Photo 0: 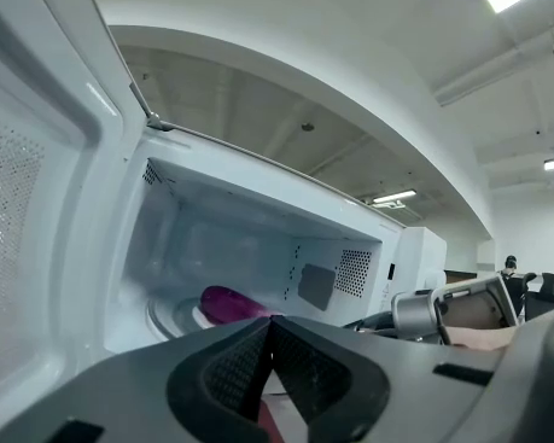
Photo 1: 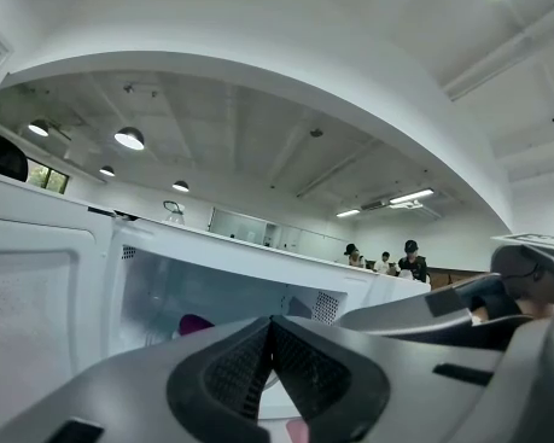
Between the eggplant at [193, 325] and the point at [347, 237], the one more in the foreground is the eggplant at [193, 325].
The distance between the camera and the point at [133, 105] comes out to 2.46 m.
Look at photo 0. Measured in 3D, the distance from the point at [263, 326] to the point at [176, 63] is 3.21 m.
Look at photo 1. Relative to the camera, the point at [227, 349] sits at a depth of 0.06 m.
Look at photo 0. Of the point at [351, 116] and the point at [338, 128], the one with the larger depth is the point at [338, 128].
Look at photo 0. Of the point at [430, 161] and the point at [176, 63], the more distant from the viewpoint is the point at [176, 63].
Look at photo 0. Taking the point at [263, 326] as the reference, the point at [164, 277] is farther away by 0.23 m.
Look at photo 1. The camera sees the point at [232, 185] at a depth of 4.74 m.
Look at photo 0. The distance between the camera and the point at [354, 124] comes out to 1.43 m.
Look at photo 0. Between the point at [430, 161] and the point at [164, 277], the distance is 2.28 m.
